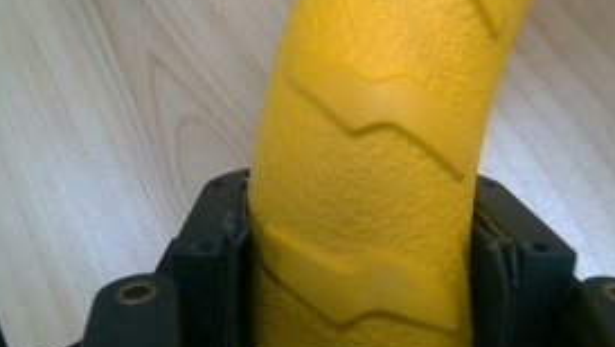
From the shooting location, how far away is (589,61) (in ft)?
0.529

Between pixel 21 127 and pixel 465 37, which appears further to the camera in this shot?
pixel 21 127

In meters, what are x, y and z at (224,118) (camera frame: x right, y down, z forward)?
(-0.031, -0.021, 0.183)

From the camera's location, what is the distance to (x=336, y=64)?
0.225 feet

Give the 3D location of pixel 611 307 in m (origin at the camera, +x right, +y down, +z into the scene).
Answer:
(0.041, 0.018, 0.065)

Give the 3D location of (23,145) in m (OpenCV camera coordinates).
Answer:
(-0.116, -0.011, 0.199)

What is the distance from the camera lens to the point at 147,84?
193mm

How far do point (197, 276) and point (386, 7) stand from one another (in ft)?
0.154

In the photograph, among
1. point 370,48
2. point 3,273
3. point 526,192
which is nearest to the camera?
point 370,48

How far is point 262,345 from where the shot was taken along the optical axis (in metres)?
0.081

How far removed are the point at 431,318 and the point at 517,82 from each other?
11.8 centimetres

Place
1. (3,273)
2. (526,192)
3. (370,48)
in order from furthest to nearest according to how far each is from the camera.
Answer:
(3,273) → (526,192) → (370,48)

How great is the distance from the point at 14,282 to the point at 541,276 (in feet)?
0.626

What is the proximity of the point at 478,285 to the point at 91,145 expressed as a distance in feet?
0.536

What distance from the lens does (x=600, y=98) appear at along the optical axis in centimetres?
15.8

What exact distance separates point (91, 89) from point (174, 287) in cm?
15.2

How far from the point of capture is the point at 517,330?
0.239 feet

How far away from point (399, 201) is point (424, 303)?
0.62 inches

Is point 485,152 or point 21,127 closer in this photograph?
point 485,152

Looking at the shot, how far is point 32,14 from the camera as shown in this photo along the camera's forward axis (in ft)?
0.691

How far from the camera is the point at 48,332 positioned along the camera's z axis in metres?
0.182

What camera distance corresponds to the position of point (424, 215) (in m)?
0.070

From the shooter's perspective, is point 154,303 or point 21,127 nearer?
point 154,303
